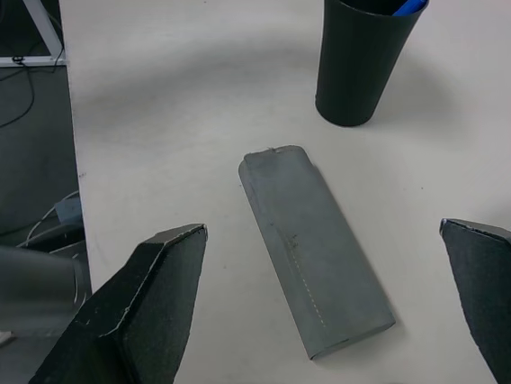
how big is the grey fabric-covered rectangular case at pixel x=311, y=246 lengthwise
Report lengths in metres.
I'd put the grey fabric-covered rectangular case at pixel x=311, y=246 at 0.150 metres.
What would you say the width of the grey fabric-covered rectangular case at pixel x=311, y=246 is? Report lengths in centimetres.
Probably around 5.8 centimetres.
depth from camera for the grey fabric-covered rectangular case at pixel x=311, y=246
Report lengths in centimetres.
About 23.8 centimetres from the camera.
